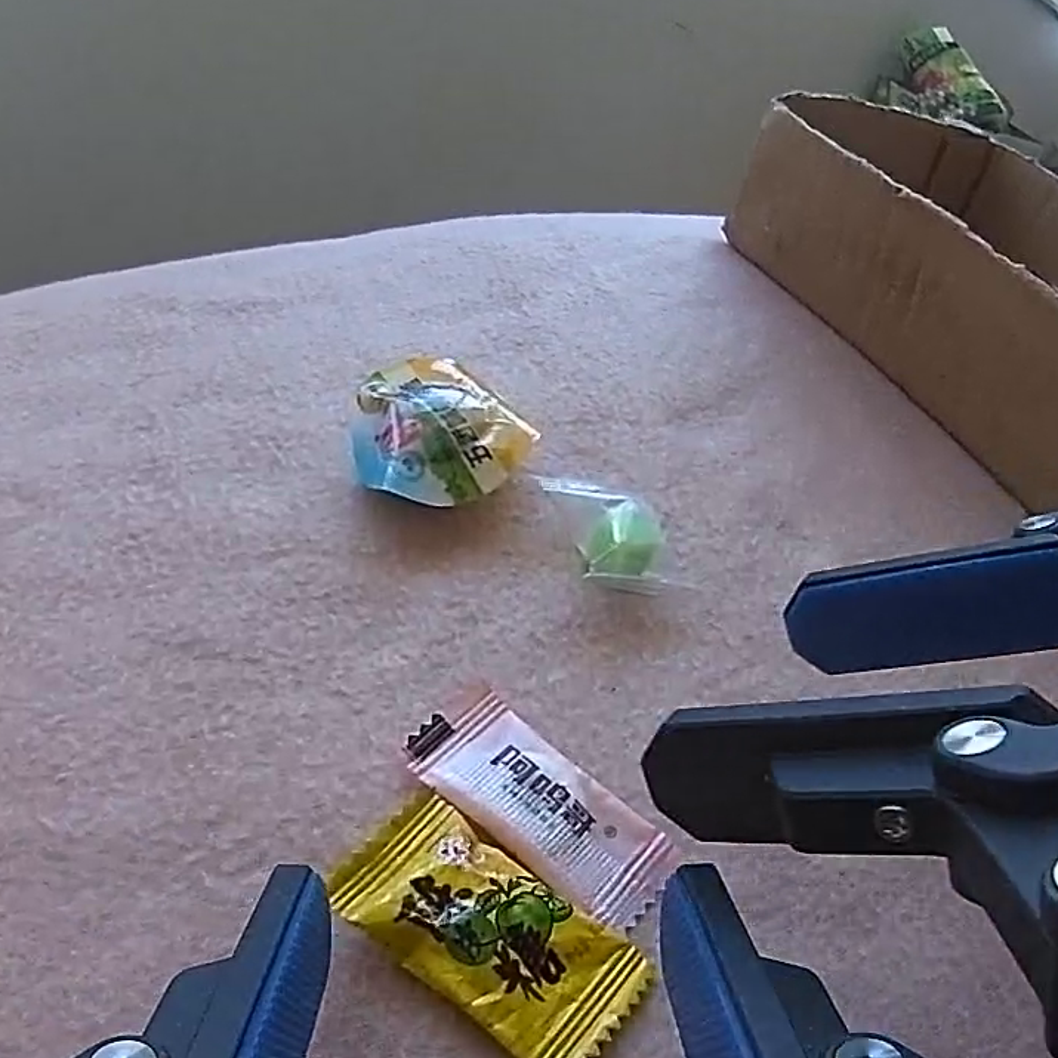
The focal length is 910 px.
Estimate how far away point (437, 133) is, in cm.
62.8
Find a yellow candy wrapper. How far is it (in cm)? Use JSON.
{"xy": [551, 981], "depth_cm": 13.0}
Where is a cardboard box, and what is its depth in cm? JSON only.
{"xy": [986, 287], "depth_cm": 21.5}
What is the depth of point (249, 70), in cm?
51.9
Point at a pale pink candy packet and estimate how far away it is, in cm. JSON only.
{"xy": [477, 755], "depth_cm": 15.3}
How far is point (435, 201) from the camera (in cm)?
67.8
